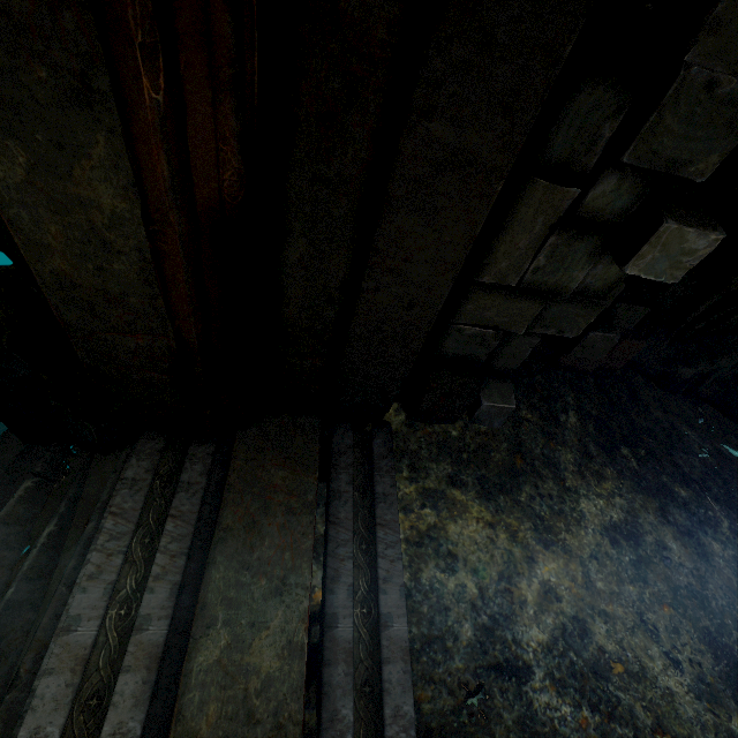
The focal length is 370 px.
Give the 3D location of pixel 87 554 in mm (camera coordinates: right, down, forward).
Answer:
(-1771, 1163, 2318)

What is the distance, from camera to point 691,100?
1.51 meters

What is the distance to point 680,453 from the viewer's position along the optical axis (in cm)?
385

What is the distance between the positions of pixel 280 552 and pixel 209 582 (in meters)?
0.41

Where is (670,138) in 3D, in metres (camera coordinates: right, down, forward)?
(1.32, -1.01, 1.61)

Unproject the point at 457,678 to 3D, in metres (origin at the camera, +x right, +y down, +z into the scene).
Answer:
(0.50, 1.77, 2.11)

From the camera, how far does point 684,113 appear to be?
60.8 inches

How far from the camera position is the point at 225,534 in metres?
2.23

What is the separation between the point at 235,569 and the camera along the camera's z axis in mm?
2131

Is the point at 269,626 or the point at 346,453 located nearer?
the point at 269,626

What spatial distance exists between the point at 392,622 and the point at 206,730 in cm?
101

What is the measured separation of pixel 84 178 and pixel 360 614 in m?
2.47

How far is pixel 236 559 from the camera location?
7.09ft

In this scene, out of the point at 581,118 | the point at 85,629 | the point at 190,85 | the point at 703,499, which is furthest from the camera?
the point at 703,499

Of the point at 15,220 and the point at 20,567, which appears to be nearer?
the point at 15,220

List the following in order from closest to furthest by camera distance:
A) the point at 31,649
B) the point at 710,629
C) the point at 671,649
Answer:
the point at 31,649, the point at 671,649, the point at 710,629

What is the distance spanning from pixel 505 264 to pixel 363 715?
2.57 metres

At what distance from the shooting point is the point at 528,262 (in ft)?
7.22

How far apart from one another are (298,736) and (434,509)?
147 centimetres

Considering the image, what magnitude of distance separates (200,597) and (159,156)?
211 cm

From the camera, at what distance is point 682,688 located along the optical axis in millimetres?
2324

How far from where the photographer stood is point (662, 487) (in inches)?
136
